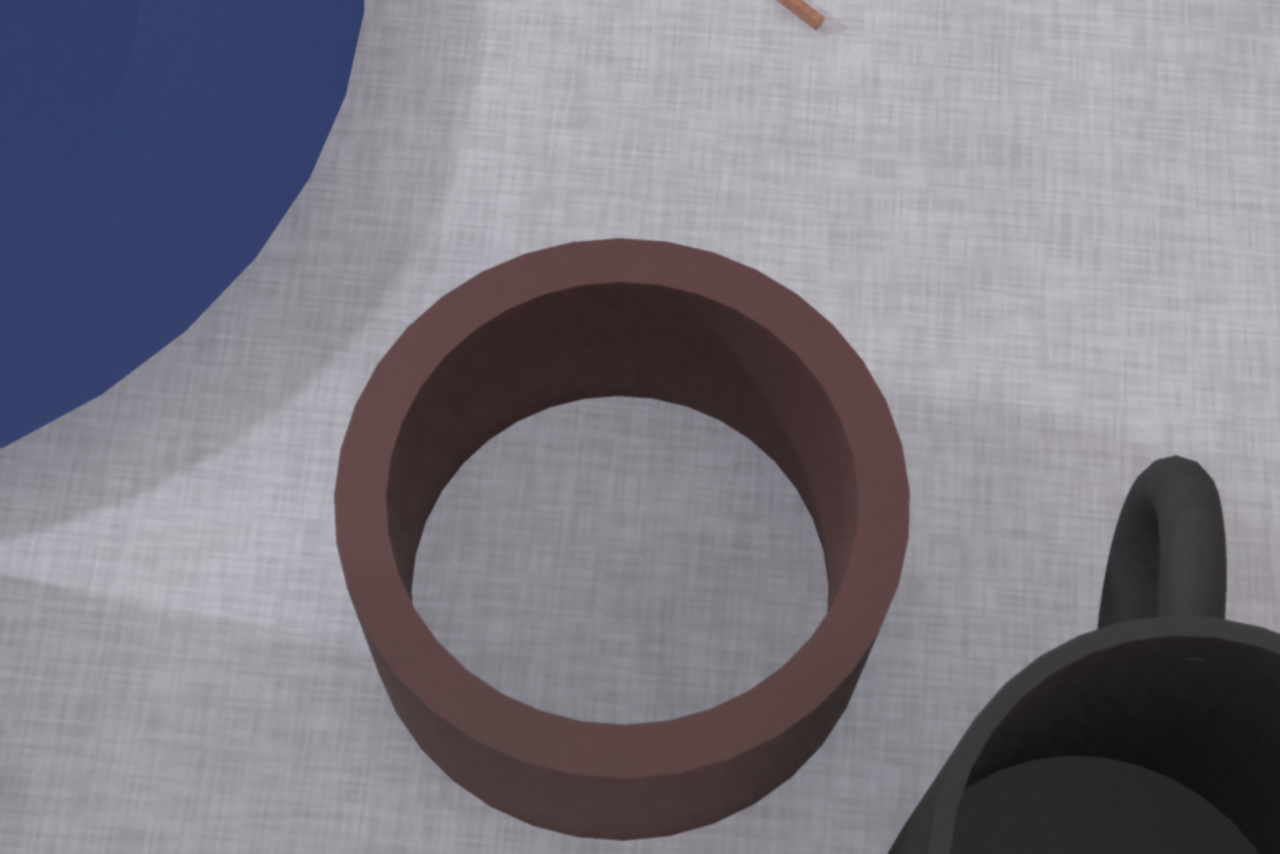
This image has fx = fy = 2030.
Less than 20cm from the camera: is that where the mug at (x=1129, y=711) is?
[a] No
[b] Yes
a
From the camera's point of view, is the surface at (x=950, y=42) more than 20cm away?
[a] No
[b] Yes
b
How far is the surface at (x=437, y=364) away from the mug at (x=1129, y=711)?
[a] 4.2cm
[b] 12.6cm
[c] 8.7cm
[d] 6.1cm
b
Which one's nearer, the surface at (x=490, y=319) or the surface at (x=309, y=49)?
[a] the surface at (x=490, y=319)
[b] the surface at (x=309, y=49)
a
How distant is the surface at (x=309, y=49) from the surface at (x=533, y=283)?
[a] 8.9cm
[b] 13.8cm
[c] 21.3cm
[d] 5.8cm
a
From where this photo was taken, how far away is the surface at (x=528, y=339)?
[a] 18.9cm
[b] 35.4cm
b
Guess how far the surface at (x=533, y=283) is from the lens.
[a] 49.4cm
[b] 34.1cm
[c] 23.6cm
b
